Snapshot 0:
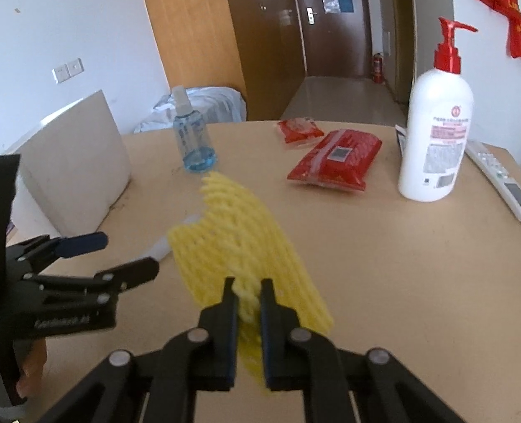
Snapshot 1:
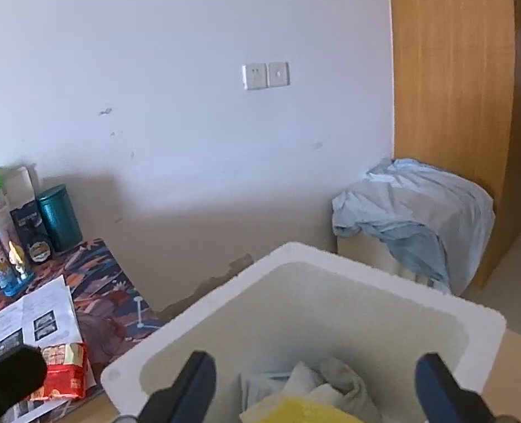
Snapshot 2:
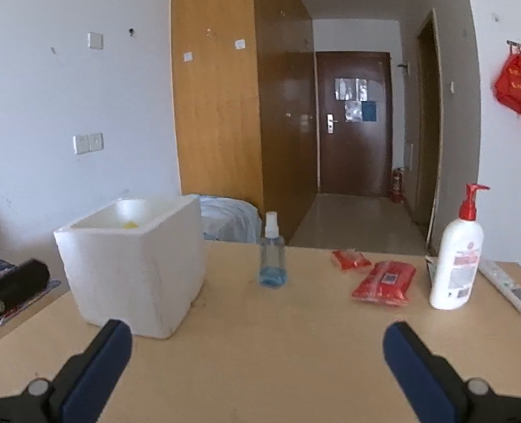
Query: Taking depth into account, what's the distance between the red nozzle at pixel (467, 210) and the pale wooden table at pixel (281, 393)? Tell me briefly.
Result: Close to 347 mm.
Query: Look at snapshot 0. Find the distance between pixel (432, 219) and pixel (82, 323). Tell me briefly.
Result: approx 313 mm
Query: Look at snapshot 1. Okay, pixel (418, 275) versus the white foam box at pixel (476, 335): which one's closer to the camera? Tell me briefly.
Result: The white foam box at pixel (476, 335), I think.
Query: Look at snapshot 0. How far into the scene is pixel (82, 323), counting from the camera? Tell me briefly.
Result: Estimated at 108 mm.
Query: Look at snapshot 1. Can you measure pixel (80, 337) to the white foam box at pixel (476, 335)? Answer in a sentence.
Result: It's about 495 mm.
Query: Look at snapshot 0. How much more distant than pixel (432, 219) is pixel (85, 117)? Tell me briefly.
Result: Roughly 38 mm farther from the camera.
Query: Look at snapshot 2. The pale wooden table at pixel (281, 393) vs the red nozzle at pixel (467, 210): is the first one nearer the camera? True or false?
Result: True
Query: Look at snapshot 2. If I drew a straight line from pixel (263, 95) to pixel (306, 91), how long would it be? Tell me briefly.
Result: Estimated: 1627 mm.
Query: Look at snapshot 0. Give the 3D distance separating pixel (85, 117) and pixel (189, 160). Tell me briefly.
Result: Somewhere around 165 mm.
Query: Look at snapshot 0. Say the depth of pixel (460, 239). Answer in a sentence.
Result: Pixel (460, 239) sits about 203 mm away.
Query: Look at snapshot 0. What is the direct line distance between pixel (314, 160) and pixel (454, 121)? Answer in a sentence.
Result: It's about 164 mm.
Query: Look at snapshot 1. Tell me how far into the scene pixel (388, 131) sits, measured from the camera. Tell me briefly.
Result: 1547 mm.
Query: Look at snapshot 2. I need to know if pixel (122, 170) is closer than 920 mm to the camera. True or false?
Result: False
